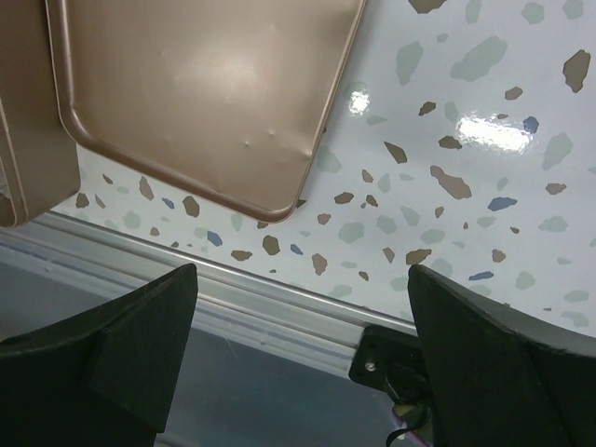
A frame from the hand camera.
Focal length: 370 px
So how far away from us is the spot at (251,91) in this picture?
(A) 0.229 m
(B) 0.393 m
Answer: (A)
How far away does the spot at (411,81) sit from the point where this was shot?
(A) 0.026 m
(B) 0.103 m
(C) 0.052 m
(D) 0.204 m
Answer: (D)
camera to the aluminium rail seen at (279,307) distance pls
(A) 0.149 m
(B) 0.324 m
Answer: (B)
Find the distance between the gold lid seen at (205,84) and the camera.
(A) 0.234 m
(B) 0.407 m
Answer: (A)
